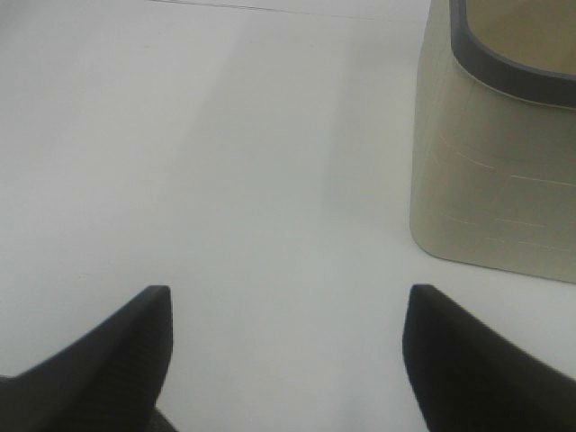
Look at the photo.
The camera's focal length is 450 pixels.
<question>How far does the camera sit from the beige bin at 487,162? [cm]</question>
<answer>30.6</answer>
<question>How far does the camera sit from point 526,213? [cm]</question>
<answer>33.3</answer>
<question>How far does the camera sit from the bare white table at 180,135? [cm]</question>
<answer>50.3</answer>
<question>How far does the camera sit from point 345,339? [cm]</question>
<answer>35.9</answer>
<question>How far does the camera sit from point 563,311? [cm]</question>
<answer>37.7</answer>
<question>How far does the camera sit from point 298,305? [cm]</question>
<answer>37.6</answer>
